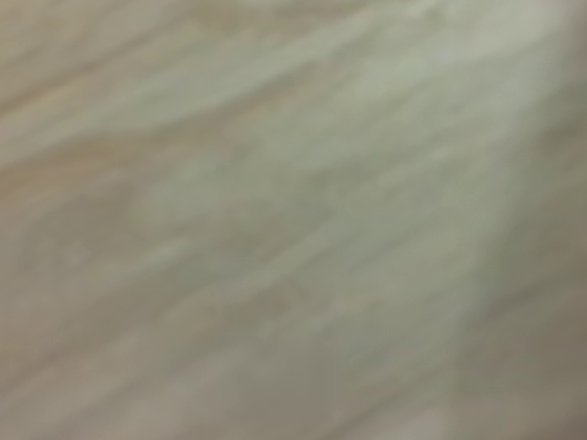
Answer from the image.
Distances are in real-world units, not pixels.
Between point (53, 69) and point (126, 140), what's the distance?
about 1.2cm

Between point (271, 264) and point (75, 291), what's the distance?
about 2.4cm

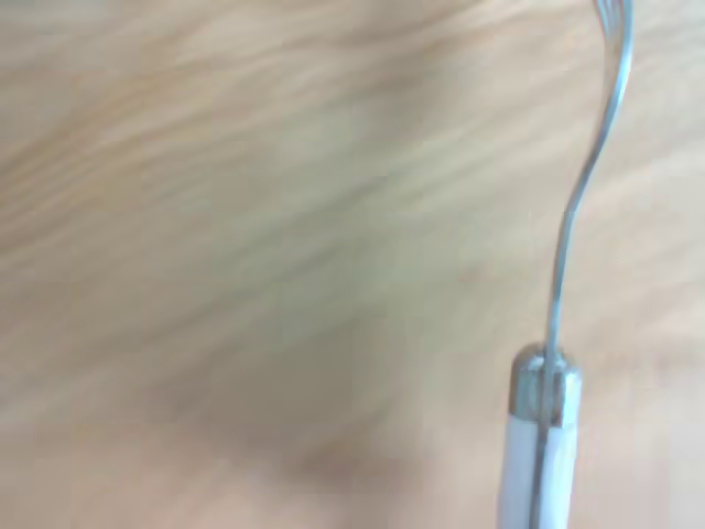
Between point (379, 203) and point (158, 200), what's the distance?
about 6.0cm

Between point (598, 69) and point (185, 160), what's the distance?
about 10.8cm

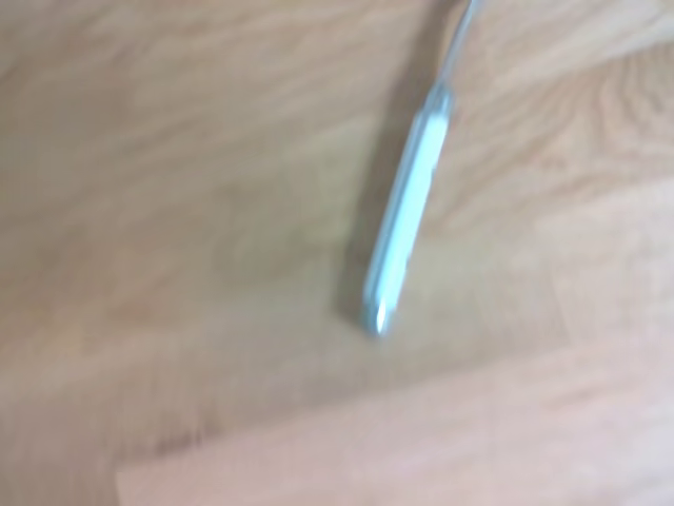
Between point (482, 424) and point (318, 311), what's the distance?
about 7.8cm

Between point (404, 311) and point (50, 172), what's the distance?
about 16.4cm

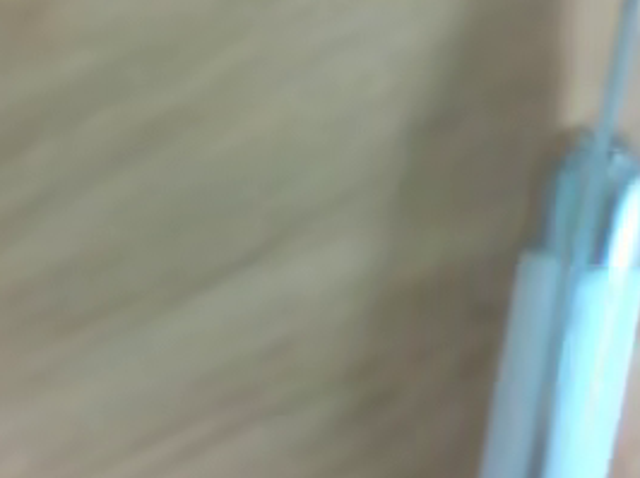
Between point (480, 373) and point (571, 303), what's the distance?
about 1.9cm

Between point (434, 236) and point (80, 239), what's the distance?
about 4.1cm

